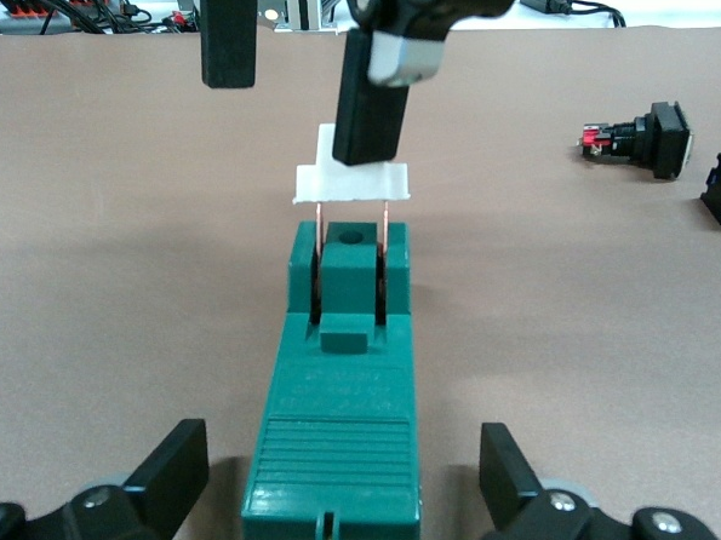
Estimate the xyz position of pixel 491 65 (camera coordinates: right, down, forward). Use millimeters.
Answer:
(138, -216, 491)

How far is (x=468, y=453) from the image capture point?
154 mm

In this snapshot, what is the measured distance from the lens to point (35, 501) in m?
0.146

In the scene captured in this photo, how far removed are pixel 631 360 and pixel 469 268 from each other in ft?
0.267

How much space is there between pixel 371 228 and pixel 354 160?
1.03 inches

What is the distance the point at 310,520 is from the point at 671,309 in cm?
18.3

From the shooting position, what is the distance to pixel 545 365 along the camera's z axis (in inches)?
7.18

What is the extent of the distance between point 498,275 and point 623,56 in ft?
1.452

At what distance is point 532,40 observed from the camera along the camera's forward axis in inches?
22.56

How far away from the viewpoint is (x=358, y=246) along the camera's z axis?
16.4 centimetres

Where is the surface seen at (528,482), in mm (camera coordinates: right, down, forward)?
(42, 53, 115)

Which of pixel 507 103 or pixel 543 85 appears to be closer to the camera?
pixel 507 103

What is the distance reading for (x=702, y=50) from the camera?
52.9 centimetres

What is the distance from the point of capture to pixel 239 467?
15.3 centimetres

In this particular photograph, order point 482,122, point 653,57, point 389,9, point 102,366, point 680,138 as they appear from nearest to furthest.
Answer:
point 389,9 → point 102,366 → point 680,138 → point 482,122 → point 653,57

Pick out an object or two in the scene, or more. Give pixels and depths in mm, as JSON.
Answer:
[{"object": "load switch", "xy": [333, 426], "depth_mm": 127}]

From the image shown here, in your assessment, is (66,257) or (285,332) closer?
(285,332)

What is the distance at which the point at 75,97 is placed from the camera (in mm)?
432
